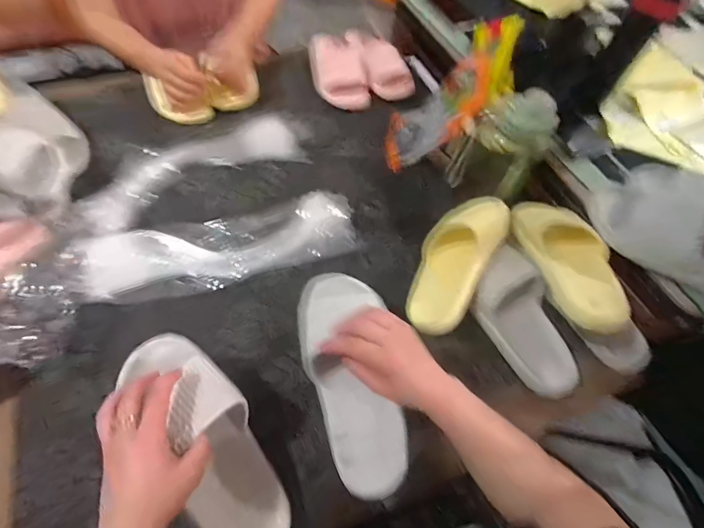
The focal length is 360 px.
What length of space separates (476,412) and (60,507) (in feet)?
1.63

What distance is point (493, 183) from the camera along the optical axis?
635 millimetres

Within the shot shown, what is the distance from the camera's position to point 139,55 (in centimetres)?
78.3

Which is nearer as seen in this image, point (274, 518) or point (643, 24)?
point (274, 518)

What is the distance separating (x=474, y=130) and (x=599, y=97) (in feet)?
0.96

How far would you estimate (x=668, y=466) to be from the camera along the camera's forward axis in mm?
665

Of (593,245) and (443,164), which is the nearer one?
(593,245)

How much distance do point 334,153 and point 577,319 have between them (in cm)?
51.9

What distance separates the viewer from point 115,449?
34.4cm

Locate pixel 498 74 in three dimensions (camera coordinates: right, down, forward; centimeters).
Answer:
(25.3, -32.7, 63.1)

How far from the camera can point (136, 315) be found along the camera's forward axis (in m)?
0.54

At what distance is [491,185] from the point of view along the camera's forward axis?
2.096 ft

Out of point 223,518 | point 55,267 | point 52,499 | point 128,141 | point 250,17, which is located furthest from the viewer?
point 250,17

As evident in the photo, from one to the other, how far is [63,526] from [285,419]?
0.27 metres

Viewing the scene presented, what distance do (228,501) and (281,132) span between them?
64.4 cm

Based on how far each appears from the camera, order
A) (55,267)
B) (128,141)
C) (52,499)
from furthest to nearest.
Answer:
(128,141) → (55,267) → (52,499)

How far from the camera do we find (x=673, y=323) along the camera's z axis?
530mm

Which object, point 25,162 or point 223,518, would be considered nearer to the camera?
point 223,518

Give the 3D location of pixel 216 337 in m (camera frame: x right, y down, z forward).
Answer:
(-0.198, 0.107, 0.532)

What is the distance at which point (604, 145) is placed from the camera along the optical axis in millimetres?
632

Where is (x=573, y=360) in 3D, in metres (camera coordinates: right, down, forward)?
(0.330, 0.144, 0.543)

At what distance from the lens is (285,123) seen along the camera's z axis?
766 mm

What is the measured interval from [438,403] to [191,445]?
0.843 ft
